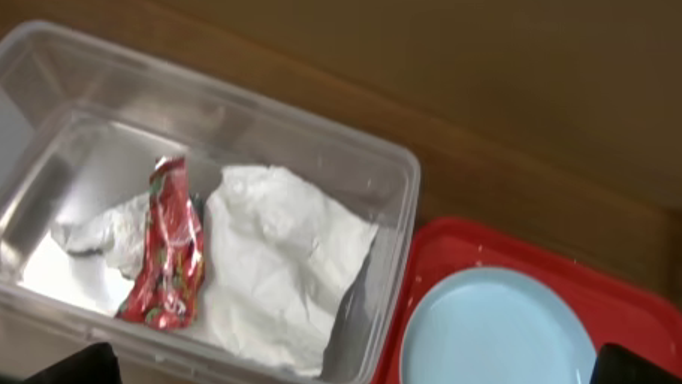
Pixel (x=165, y=211) has a depth from the camera of 38.3cm.
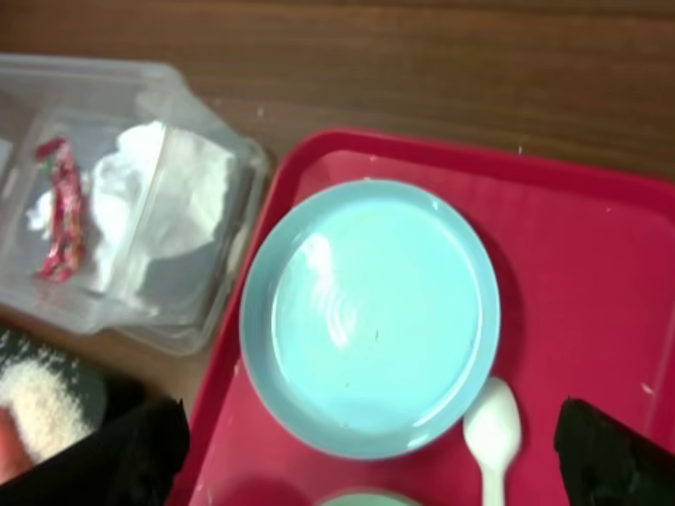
Pixel (x=360, y=219) has a depth from the camera of 33.8cm.
